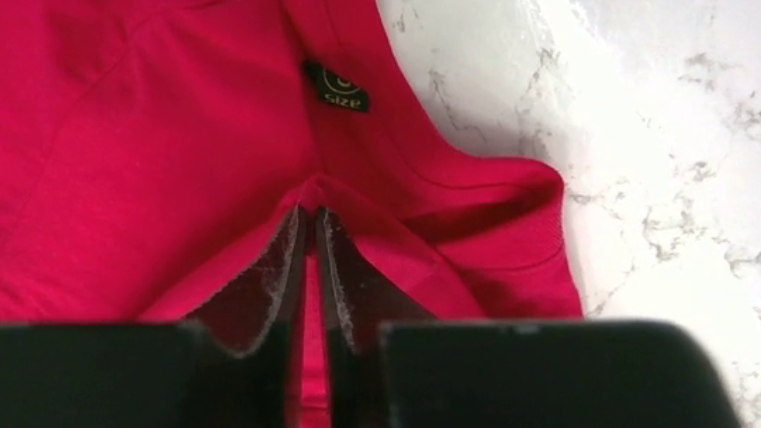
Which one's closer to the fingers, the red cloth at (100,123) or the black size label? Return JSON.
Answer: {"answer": "black size label"}
